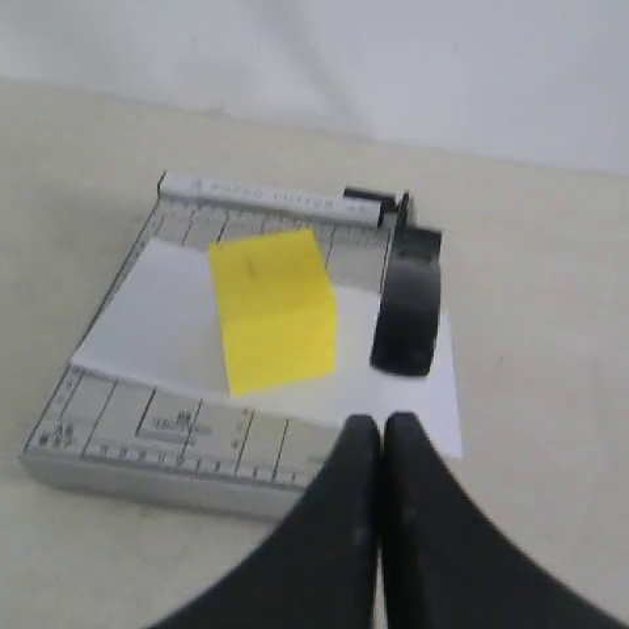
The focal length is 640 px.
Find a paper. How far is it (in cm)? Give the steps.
Pixel: (273, 288)
Edge pixels: (265, 234), (287, 382)
Span in pixels = √((287 - 265)² + (382 - 234)²) = 150 px
True span ≈ 8.7 cm
Depth = focal length × true span / span in pixels = 640 × 8.7 / 150 = 37.1 cm
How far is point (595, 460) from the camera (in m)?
0.405
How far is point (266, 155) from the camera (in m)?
0.580
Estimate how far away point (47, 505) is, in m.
0.360
